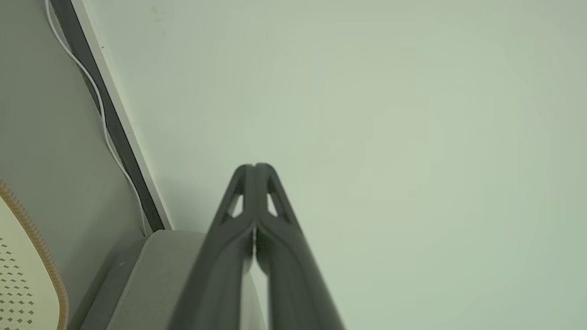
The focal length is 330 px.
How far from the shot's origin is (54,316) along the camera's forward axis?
41.2 centimetres

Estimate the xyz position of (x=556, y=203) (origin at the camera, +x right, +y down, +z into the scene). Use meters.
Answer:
(0.518, 0.076, 0.733)

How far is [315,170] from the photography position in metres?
0.767

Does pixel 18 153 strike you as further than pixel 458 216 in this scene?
No

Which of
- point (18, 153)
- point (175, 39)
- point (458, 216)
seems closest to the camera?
point (18, 153)

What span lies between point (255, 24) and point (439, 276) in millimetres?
751

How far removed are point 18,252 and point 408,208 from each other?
0.729m

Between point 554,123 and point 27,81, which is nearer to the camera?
point 27,81

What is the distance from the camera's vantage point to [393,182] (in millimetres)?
766

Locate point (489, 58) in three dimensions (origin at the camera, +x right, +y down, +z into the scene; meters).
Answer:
(0.319, -0.175, 0.591)

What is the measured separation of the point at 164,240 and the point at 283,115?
38.5 cm

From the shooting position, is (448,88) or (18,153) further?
(448,88)

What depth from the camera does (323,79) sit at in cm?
63.5

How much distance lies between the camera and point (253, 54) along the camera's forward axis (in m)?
0.611

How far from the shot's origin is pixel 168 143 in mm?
758

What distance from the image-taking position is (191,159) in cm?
78.3

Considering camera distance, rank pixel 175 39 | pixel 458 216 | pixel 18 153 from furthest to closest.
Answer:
pixel 458 216 → pixel 175 39 → pixel 18 153

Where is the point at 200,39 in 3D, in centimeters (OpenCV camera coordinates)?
(-17.1, -23.3, 59.8)

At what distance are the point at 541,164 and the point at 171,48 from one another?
2.431 feet

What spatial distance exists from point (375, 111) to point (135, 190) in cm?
61.4

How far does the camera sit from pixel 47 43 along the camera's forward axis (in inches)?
21.87

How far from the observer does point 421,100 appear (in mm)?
651

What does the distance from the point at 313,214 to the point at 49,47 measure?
67.3cm
